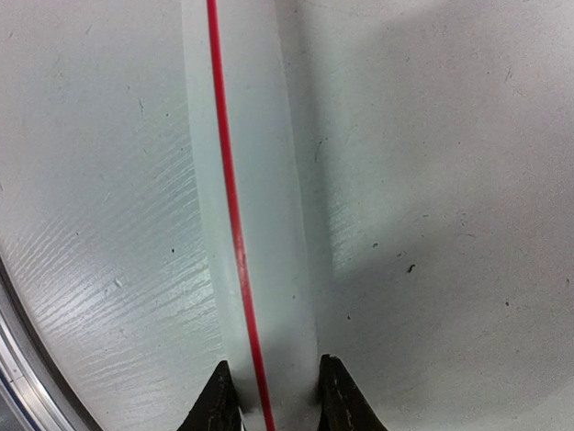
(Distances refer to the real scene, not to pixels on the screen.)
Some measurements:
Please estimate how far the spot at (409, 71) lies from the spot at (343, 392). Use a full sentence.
The spot at (409, 71) and the spot at (343, 392) are 3.7in apart.

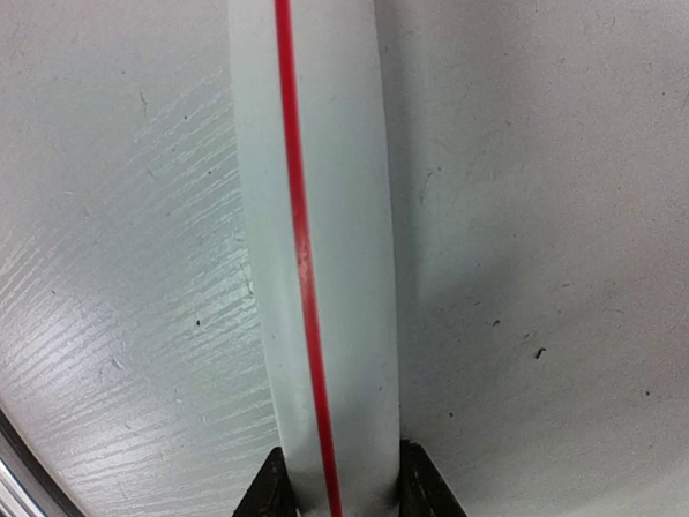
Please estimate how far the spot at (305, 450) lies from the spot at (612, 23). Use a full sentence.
The spot at (305, 450) and the spot at (612, 23) are 4.6in apart.

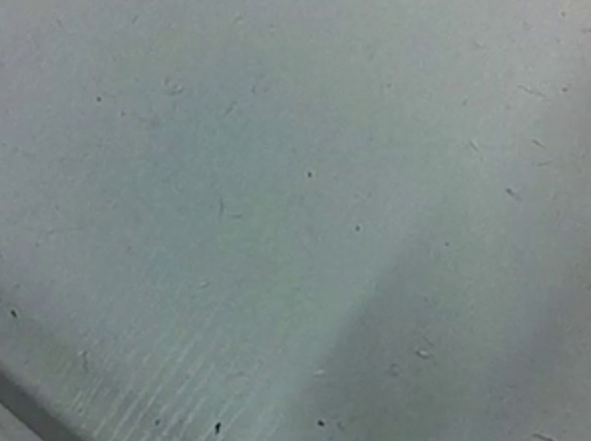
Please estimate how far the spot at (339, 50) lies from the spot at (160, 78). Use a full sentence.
The spot at (339, 50) and the spot at (160, 78) are 2.6in apart.

